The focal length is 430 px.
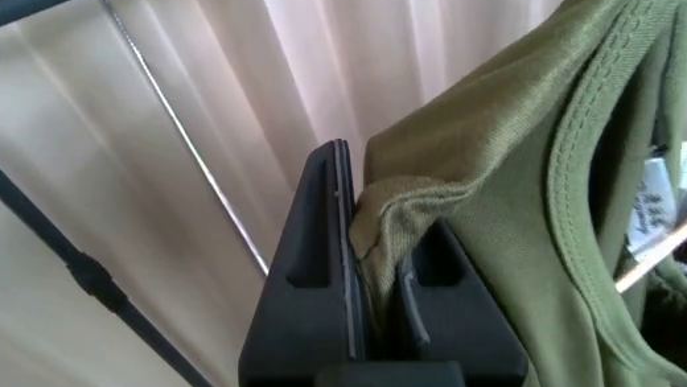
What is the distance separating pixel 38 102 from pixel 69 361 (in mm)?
576

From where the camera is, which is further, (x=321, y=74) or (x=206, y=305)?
(x=206, y=305)

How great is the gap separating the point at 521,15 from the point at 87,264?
77.0 centimetres

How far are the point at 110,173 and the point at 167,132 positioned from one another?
13.7 centimetres

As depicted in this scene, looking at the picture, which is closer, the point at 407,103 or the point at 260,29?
the point at 260,29

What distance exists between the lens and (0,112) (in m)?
0.543

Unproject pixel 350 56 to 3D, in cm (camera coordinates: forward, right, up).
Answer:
(69.0, 1.0, 22.1)

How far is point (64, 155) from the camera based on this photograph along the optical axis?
62.0cm

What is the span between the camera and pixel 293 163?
784mm

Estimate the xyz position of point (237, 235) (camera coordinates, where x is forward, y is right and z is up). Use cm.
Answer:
(81.3, -20.2, -7.9)

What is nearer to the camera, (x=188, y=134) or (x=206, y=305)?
(x=188, y=134)

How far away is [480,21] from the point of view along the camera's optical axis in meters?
0.737

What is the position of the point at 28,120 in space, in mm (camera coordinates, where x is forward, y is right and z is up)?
(570, -433, 100)

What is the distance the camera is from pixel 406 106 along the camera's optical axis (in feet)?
2.539

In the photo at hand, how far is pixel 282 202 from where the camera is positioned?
0.819 metres

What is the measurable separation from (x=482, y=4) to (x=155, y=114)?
550 millimetres

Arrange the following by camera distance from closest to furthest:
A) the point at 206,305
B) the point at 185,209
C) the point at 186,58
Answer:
1. the point at 186,58
2. the point at 185,209
3. the point at 206,305

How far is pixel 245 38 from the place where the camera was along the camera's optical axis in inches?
24.02

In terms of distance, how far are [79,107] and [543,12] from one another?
2.540 feet

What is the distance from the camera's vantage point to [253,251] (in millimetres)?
848

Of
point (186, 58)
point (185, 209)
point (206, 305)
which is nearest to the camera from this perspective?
point (186, 58)

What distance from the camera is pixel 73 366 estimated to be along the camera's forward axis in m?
0.885

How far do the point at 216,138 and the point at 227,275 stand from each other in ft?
1.223
